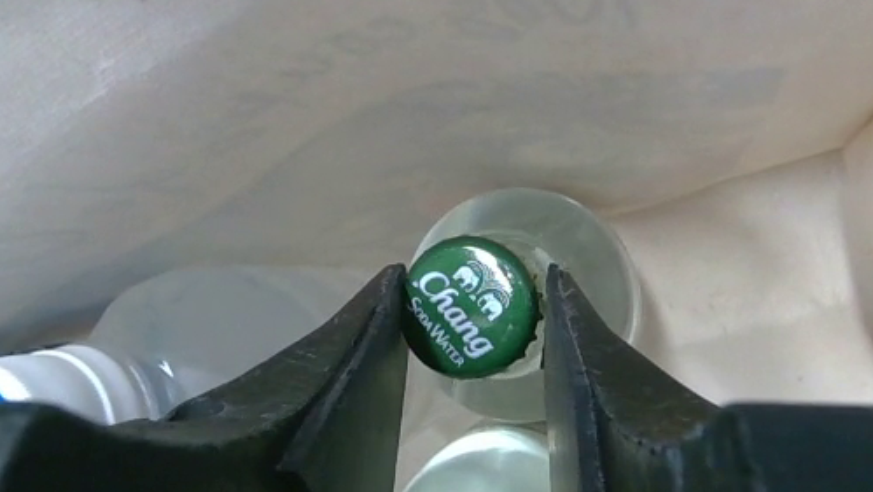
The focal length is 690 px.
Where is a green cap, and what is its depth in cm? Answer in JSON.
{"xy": [473, 314], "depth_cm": 11.7}
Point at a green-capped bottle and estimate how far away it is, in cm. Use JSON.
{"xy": [483, 258], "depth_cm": 12.5}
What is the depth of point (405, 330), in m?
0.115
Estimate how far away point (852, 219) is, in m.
0.258
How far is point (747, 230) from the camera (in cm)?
27.4
